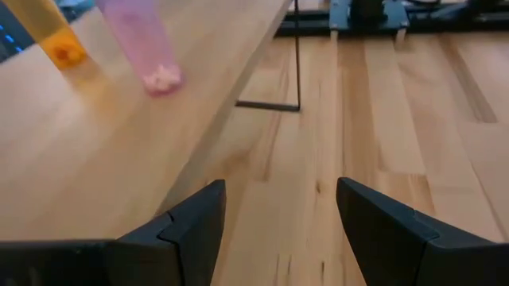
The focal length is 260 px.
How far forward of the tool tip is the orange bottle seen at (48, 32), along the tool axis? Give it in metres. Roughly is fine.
0.08 metres.
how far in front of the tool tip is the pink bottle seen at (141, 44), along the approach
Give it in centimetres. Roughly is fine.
4 centimetres.
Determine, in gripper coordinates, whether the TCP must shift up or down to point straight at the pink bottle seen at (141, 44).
Up.
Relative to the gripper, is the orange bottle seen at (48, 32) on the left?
Yes.
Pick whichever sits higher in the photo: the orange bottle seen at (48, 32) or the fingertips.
The orange bottle seen at (48, 32).
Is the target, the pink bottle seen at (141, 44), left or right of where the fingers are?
Left.
